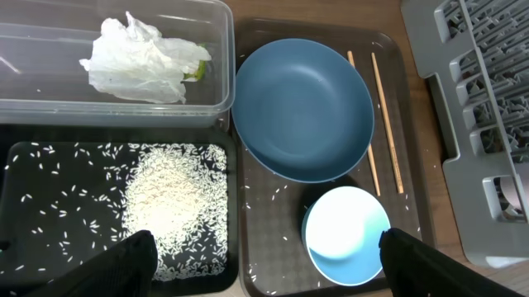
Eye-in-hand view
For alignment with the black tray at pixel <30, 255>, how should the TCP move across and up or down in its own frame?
It's 254 millimetres left and 157 millimetres down in the gripper's frame.
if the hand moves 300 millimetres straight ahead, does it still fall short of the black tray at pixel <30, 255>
no
